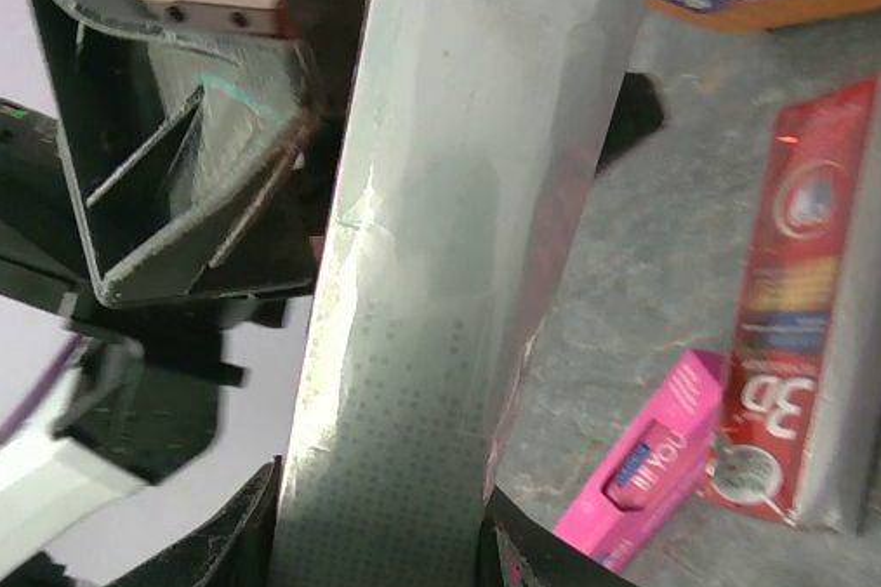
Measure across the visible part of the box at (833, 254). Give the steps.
Physical size ≈ 19.1 cm
Edge pixels: (779, 520), (869, 79)
Apparent size = sqrt((869 - 779)^2 + (520 - 79)^2) = 450 px
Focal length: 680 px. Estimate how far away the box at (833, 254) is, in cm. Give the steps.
Distance from the camera = focal length * physical size / apparent size = 680 * 19.1 / 450 = 28.9 cm
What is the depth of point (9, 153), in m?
0.236
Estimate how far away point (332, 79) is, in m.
0.213
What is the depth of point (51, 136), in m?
0.245
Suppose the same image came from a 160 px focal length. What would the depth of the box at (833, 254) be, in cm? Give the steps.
Distance from the camera = focal length * physical size / apparent size = 160 * 19.1 / 450 = 6.8 cm
